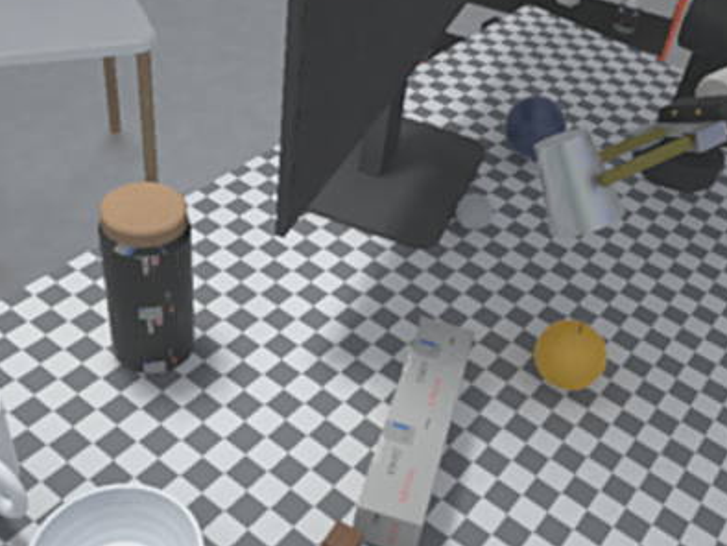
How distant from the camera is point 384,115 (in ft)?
2.92

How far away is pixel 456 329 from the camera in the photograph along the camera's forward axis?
737 millimetres

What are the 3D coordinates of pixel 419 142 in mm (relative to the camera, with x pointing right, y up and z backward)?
(66, 150, -1002)

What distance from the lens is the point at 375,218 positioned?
888 millimetres

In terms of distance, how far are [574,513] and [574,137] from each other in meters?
0.30

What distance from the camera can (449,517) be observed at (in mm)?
646

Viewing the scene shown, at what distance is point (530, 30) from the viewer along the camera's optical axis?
50.35 inches

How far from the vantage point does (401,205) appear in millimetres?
909

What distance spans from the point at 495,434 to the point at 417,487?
12.0 cm

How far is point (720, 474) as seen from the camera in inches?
27.66

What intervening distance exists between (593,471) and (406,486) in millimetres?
174

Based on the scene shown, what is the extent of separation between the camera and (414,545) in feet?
2.00

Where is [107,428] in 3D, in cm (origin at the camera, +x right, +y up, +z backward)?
(-19.6, -12.0, -67.4)

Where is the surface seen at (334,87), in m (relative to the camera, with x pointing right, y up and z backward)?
(-0.021, 0.141, -0.661)

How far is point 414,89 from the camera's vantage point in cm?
111.1

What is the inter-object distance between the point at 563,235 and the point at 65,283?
0.44 meters
